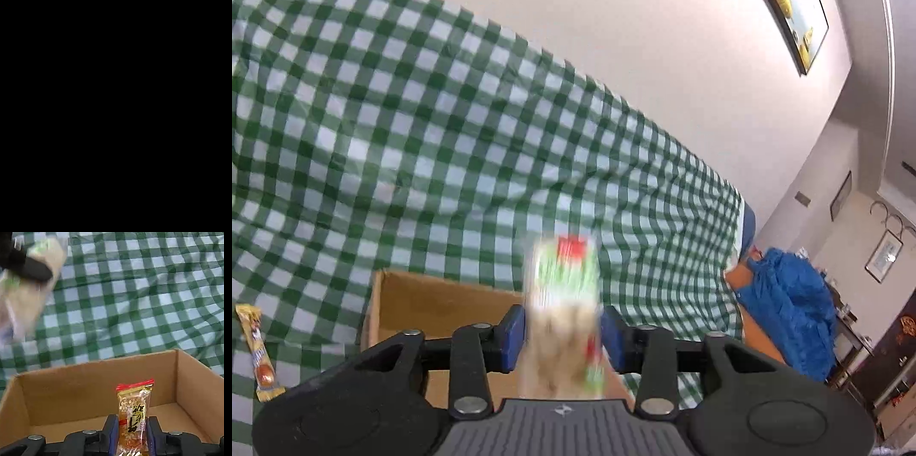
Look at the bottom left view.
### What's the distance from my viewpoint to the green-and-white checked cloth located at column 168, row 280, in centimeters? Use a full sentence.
The green-and-white checked cloth located at column 168, row 280 appears at a camera distance of 65.8 centimeters.

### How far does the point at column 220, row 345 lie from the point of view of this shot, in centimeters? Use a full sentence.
Looking through the camera, the point at column 220, row 345 is about 62.7 centimeters away.

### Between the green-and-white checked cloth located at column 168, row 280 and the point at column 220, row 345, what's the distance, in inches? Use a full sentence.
The actual distance between the green-and-white checked cloth located at column 168, row 280 and the point at column 220, row 345 is close to 8.9 inches.

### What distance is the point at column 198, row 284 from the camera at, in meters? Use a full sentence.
The distance from the camera to the point at column 198, row 284 is 0.665 meters.

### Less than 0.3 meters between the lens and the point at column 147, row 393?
yes

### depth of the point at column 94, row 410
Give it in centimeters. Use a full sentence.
The range from the camera to the point at column 94, row 410 is 41.6 centimeters.

